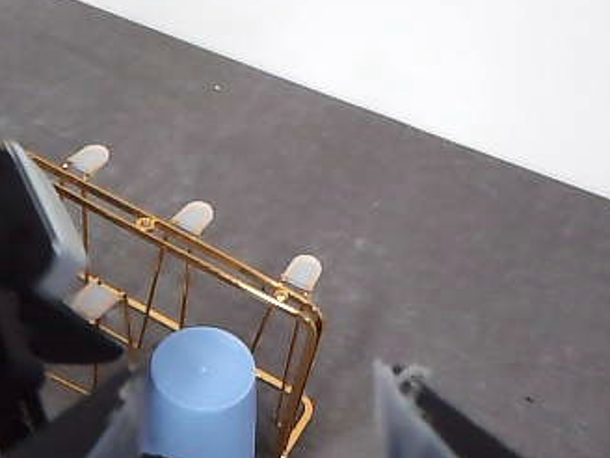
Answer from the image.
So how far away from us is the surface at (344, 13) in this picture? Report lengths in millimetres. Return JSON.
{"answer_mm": 825}

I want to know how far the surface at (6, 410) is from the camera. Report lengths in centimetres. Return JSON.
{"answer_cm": 31.6}

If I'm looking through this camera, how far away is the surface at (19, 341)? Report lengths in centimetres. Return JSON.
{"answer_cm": 31.6}

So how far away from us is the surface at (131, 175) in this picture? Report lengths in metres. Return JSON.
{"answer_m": 0.738}

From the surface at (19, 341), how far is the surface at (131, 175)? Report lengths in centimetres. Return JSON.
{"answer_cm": 43.5}

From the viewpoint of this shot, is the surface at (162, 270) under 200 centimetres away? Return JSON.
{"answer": true}

